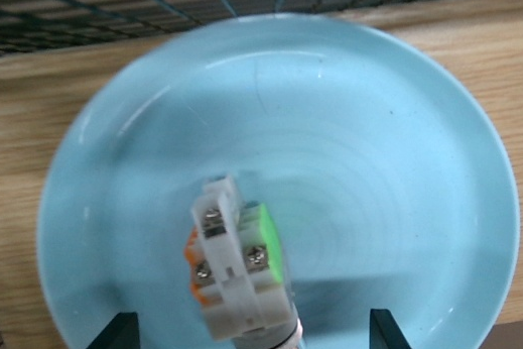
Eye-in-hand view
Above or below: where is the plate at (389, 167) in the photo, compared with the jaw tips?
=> above
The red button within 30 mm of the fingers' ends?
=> no
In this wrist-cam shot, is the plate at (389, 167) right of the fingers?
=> yes
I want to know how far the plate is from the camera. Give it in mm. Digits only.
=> 162
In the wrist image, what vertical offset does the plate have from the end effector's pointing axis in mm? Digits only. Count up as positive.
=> 64
